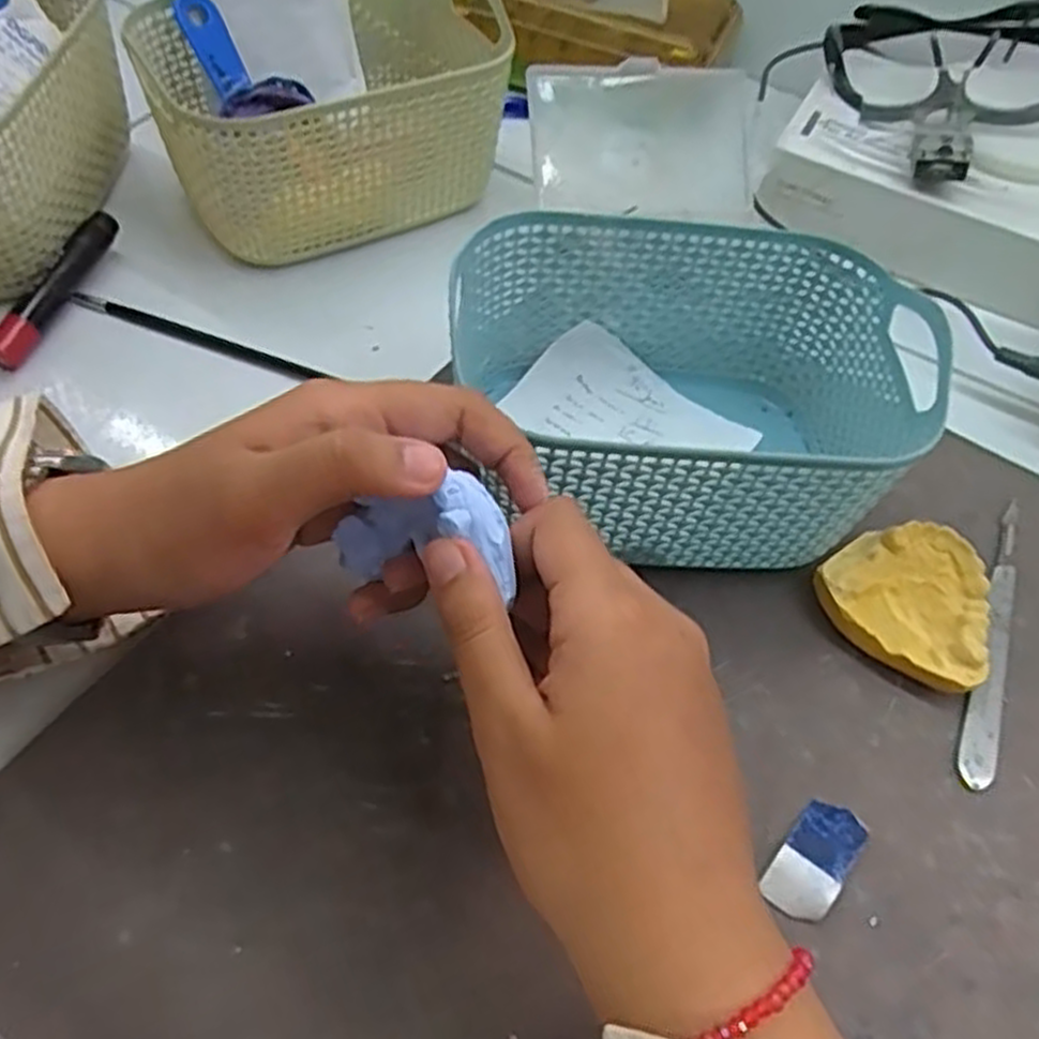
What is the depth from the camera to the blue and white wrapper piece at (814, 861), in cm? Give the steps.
Edges: (846, 808), (783, 914)
Actual size across the view ≈ 4.0 cm
Size in pixels = sqrt((846 - 783)^2 + (914 - 808)^2) = 123 px
Focal length ≈ 840 px
Distance = focal length * actual size / size in pixels = 840 * 4.0 / 123 = 27.3 cm
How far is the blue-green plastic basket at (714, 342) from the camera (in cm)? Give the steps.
Edges: (452, 370), (951, 370)
Actual size across the view ≈ 19.5 cm
Size in pixels = 951 - 452 = 499 px
Distance = focal length * actual size / size in pixels = 840 * 19.5 / 499 = 32.8 cm
